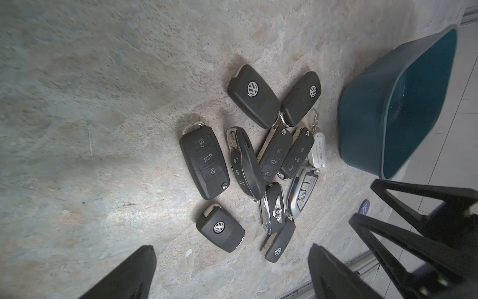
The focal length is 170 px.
If the left and right halves of the photo were swapped, would the part of the dark teal storage box at <372, 148> end up in the right half?
A) no
B) yes
=> A
If a hook dragged the dark teal storage box at <372, 148> horizontally until it reached the nearer side edge of the picture, would it move right or left?
A) right
B) left
=> A
